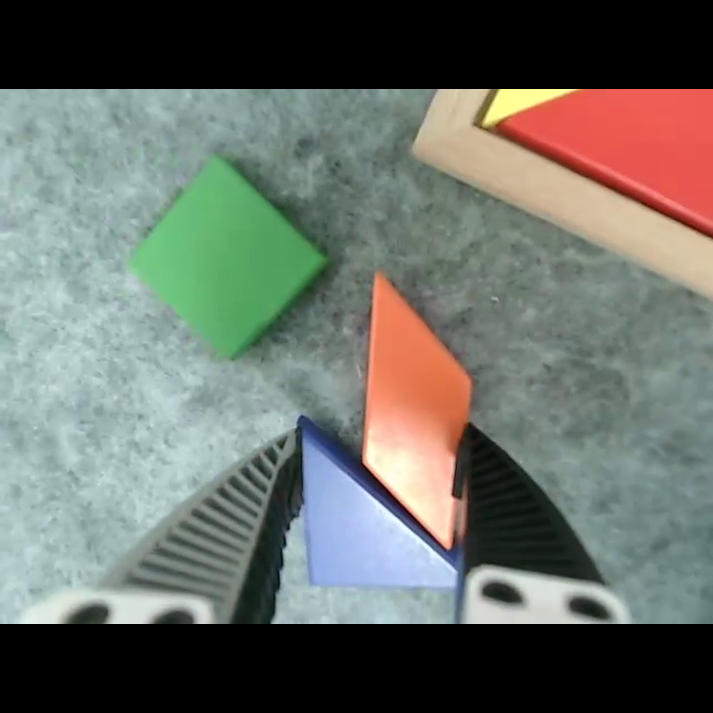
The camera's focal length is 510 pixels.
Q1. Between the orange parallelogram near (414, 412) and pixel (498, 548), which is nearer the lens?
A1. Pixel (498, 548).

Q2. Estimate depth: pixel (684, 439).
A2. 128 millimeters.

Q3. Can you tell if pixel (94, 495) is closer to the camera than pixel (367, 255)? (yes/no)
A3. No.

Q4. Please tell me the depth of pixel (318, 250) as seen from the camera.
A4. 120 millimeters.

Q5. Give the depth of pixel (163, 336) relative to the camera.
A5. 136 millimeters.

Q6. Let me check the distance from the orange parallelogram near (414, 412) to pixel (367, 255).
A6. 40 millimeters.

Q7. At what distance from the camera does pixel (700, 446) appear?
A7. 128 millimeters.

